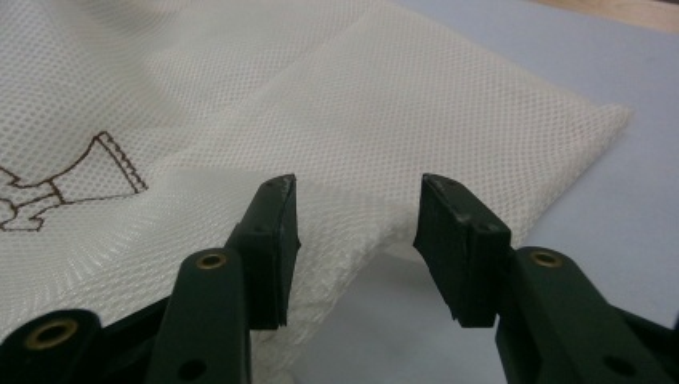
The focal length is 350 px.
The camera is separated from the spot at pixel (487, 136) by 9 inches.
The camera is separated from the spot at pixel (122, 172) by 9 inches.
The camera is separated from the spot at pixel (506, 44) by 11 inches.
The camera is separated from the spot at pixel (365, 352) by 7 inches.
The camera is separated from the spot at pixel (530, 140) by 8 inches.
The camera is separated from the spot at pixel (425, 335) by 7 inches.
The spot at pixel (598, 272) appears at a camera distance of 7 inches.
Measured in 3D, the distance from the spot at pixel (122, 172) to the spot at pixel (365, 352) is 7 inches.
